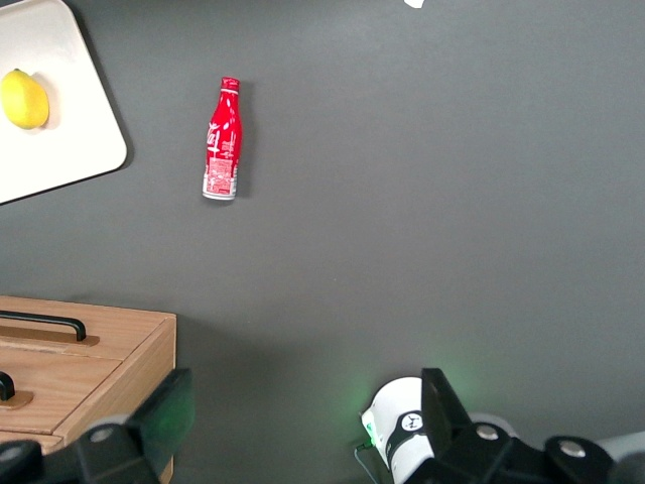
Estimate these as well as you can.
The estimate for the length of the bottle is 0.19 meters.
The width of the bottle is 0.05 meters.
